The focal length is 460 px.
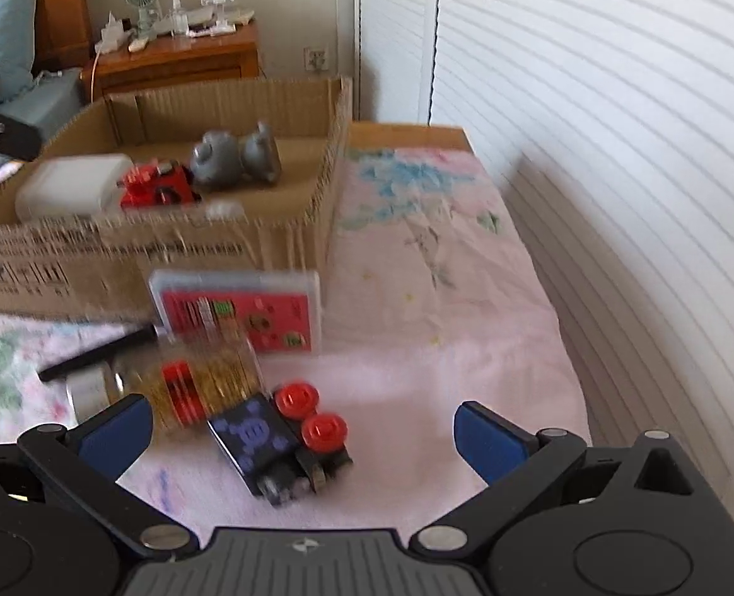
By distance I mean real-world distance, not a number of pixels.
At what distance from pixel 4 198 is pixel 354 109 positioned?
1.47 m

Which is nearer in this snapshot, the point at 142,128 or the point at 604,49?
the point at 604,49

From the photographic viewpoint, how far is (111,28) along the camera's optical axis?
1.04 m

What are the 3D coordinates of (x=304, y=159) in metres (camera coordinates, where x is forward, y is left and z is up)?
(0.396, 0.052, 0.121)

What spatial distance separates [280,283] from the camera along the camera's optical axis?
22.7 centimetres

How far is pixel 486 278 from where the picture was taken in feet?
1.00

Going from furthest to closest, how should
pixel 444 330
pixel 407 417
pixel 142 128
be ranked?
1. pixel 142 128
2. pixel 444 330
3. pixel 407 417

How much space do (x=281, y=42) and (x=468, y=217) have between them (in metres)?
1.35

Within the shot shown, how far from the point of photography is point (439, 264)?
1.038ft

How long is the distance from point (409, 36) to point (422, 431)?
0.94m

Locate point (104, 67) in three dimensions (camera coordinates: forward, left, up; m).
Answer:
(0.956, 0.649, 0.595)

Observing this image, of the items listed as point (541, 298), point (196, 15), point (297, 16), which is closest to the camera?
point (541, 298)

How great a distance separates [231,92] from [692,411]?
0.50 m

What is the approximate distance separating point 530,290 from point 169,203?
0.24m

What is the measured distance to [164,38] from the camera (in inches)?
43.70

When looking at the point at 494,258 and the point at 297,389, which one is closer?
the point at 297,389

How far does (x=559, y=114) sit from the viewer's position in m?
0.45

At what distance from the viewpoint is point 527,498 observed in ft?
0.22

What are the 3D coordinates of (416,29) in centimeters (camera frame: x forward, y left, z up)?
(85.4, -11.7, 54.9)

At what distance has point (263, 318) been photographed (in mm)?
239

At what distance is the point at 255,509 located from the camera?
0.19 metres

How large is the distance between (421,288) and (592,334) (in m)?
0.26
